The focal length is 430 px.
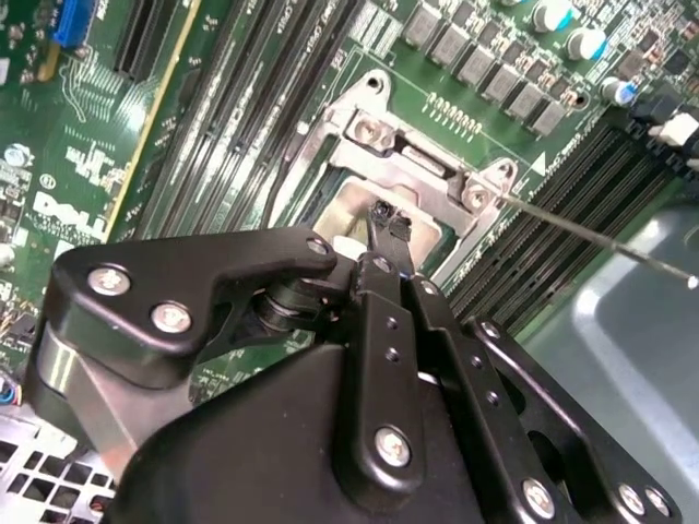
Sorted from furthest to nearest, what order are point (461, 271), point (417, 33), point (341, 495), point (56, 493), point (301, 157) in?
1. point (56, 493)
2. point (461, 271)
3. point (301, 157)
4. point (417, 33)
5. point (341, 495)

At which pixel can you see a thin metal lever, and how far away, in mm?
(590, 234), 115 mm

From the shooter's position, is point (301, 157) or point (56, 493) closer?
point (301, 157)

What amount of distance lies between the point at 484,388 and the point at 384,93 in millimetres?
96

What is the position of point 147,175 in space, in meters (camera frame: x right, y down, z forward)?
(-0.062, -0.026, 0.132)

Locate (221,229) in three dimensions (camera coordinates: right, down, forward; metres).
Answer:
(-0.047, -0.011, 0.161)

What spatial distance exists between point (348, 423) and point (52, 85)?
142 millimetres

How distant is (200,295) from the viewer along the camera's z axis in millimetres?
77

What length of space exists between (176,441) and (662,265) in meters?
0.10

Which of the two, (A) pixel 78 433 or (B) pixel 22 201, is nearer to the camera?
(A) pixel 78 433

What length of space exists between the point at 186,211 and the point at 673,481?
17.6 cm

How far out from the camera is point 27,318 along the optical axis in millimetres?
180

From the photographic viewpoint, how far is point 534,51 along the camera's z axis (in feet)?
0.44

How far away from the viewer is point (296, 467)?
60 millimetres

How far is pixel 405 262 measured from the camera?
14.4 cm

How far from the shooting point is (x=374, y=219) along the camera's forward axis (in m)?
0.15

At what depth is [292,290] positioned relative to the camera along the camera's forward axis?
0.11m

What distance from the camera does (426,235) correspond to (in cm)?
15.8
